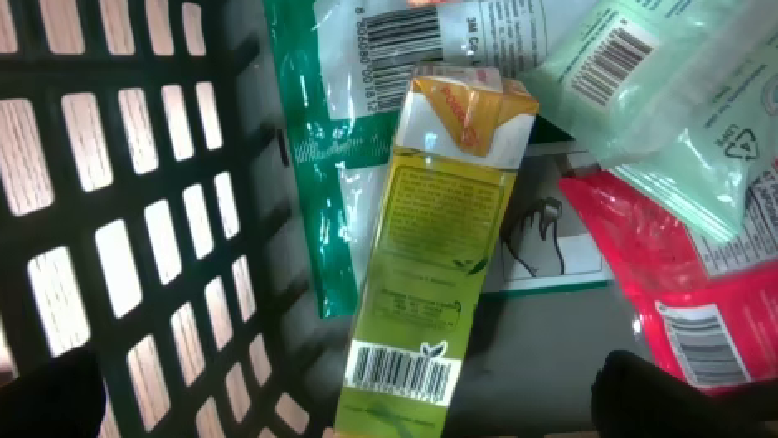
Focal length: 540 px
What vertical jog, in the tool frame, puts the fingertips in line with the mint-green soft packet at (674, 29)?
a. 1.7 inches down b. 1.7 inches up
b. 1.7 inches up
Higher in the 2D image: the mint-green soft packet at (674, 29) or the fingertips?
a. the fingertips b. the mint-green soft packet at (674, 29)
b. the mint-green soft packet at (674, 29)
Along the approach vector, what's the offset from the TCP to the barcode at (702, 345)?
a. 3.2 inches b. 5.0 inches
a. 3.2 inches
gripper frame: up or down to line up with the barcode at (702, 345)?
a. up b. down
b. down
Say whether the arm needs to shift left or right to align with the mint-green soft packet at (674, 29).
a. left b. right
b. right
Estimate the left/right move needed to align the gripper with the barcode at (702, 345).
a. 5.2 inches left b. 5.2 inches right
b. 5.2 inches right
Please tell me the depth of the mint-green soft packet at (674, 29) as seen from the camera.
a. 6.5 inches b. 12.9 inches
a. 6.5 inches
